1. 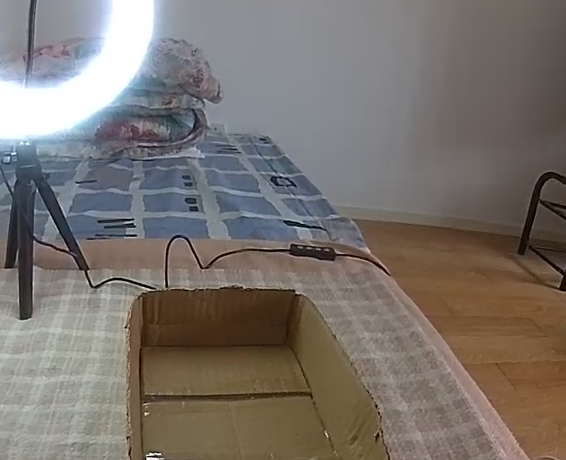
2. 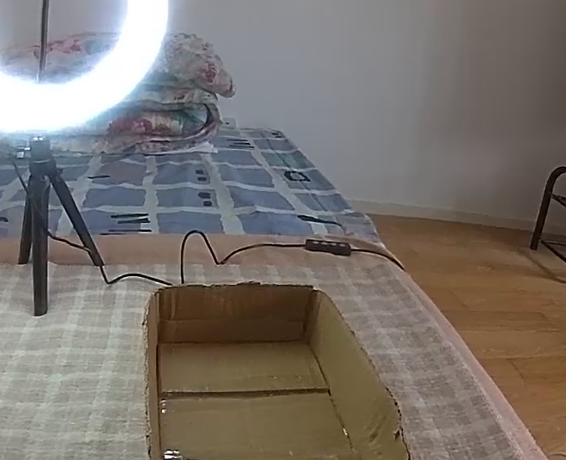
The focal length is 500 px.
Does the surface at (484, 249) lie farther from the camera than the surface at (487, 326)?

yes

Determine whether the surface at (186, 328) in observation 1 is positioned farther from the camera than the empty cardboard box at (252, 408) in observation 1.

yes

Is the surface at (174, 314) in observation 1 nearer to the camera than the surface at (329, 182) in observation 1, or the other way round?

the surface at (174, 314) in observation 1

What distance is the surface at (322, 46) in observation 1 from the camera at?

1759 mm

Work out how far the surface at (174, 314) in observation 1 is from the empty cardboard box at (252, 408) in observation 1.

125 mm

